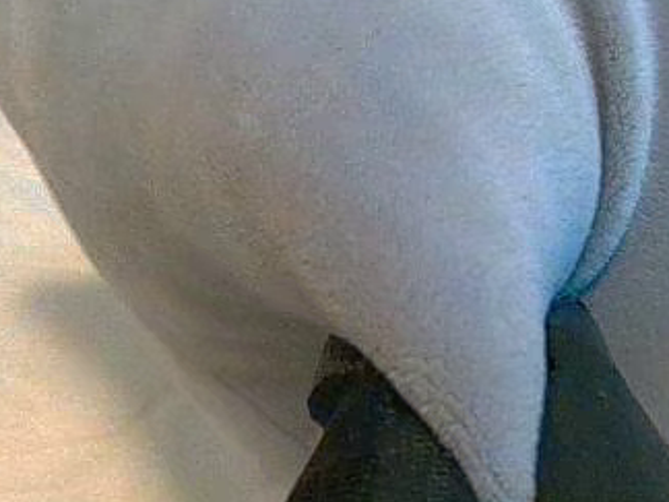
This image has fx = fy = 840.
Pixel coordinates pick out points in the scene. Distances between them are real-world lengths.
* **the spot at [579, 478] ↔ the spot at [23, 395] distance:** 329 millimeters
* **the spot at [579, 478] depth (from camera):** 59 millimeters
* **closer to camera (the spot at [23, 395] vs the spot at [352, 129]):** the spot at [352, 129]
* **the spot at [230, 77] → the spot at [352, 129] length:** 16 millimeters
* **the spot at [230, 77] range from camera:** 84 millimeters
